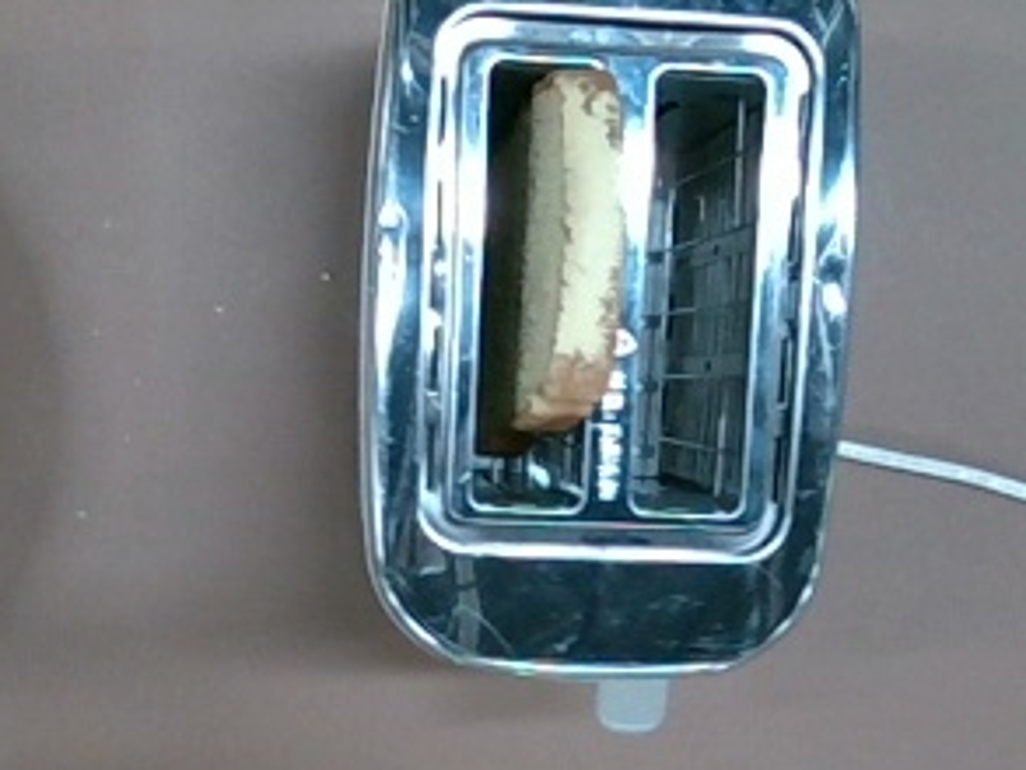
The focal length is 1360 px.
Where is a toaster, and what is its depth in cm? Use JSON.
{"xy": [607, 239], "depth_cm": 38.3}
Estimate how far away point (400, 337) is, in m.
0.426
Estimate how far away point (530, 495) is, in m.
0.441
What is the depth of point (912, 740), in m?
0.636
